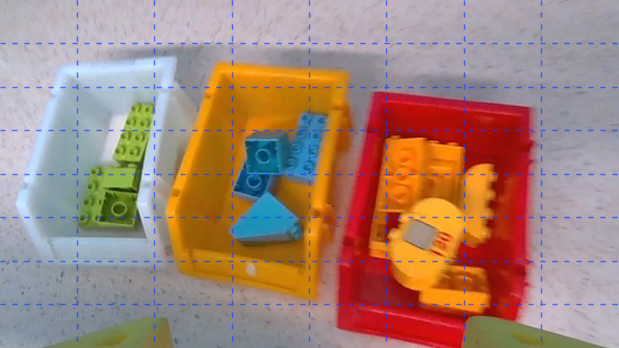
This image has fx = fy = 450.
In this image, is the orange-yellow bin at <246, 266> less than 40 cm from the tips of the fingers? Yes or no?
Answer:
Yes.
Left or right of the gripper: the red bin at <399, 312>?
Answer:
Right.
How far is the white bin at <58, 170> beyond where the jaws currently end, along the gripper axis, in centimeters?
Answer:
29.8 cm.
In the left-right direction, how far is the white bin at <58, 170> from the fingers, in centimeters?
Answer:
23.4 cm left.
